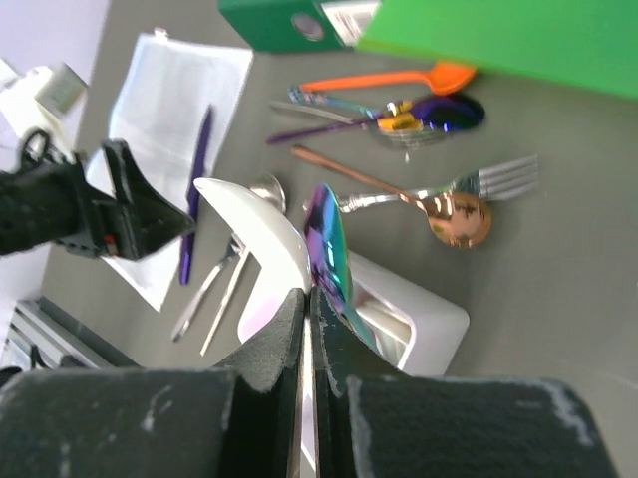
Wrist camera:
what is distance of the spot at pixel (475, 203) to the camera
272 millimetres.
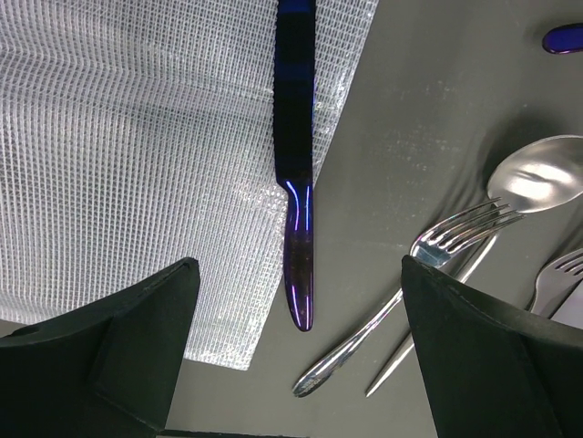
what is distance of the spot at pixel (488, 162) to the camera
185 millimetres.
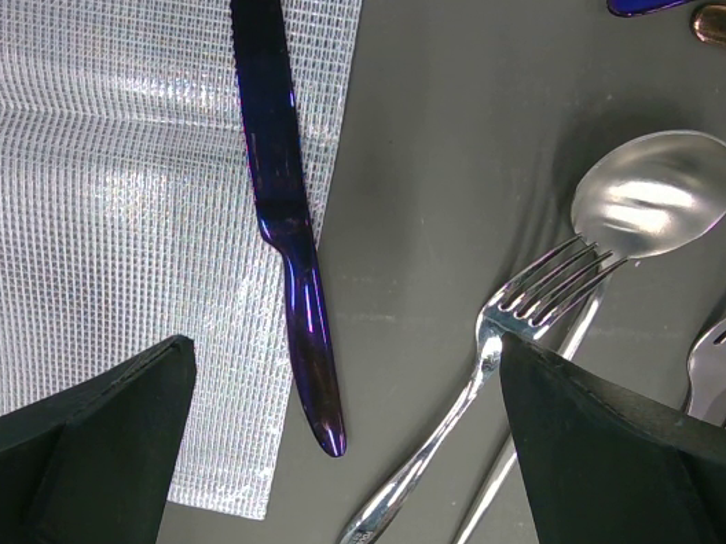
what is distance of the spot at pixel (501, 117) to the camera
183 millimetres.
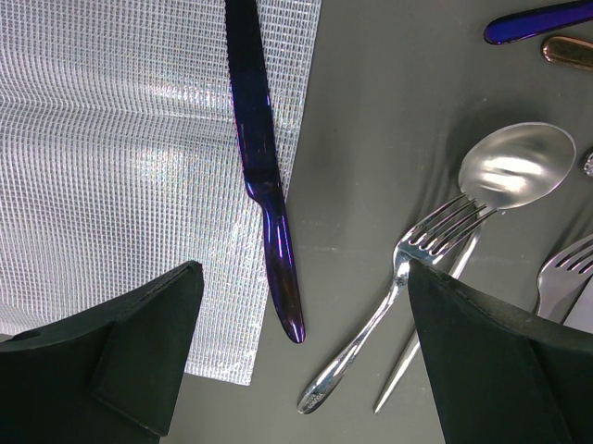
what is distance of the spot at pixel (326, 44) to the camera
169 millimetres.
